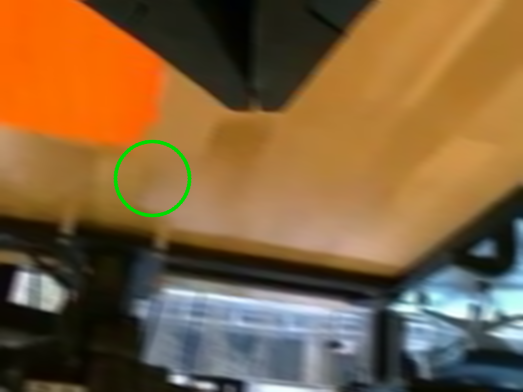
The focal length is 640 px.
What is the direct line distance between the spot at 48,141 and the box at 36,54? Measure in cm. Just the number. 22.2
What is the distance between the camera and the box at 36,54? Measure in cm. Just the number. 38.1
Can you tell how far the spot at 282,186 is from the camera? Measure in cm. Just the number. 62.8
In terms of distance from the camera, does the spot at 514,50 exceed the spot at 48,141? No.
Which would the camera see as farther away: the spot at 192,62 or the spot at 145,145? spot at 145,145
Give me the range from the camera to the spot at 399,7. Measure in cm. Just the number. 39.1
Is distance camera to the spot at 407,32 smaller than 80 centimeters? Yes.
